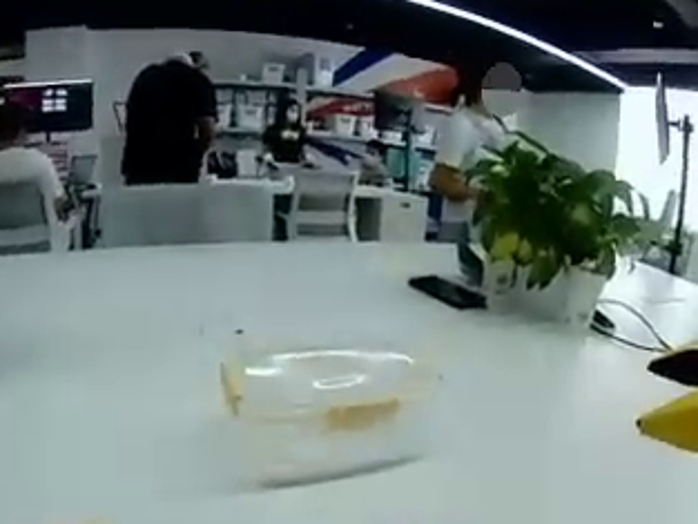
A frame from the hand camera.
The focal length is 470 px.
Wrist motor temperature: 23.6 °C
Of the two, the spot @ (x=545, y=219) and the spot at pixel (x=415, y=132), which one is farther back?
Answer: spot at pixel (x=415, y=132)
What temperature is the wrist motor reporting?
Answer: The wrist motor is reporting 23.6 °C.
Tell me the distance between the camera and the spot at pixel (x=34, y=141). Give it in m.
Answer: 2.71
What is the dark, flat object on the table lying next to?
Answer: It is lying next to the white pot of the leafy green plant.
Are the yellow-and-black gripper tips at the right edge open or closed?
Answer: Slightly open
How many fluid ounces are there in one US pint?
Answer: There are 16 US fluid ounces in one US pint.
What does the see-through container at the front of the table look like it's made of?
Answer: Clear plastic or glass
